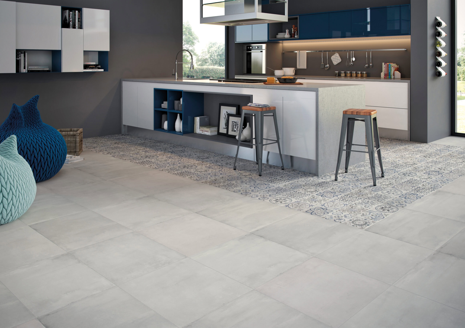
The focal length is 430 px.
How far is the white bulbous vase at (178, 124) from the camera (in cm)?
616.0
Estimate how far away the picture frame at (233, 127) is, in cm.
565.2
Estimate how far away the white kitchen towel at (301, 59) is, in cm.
868.0
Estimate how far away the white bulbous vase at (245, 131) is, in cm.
526.2
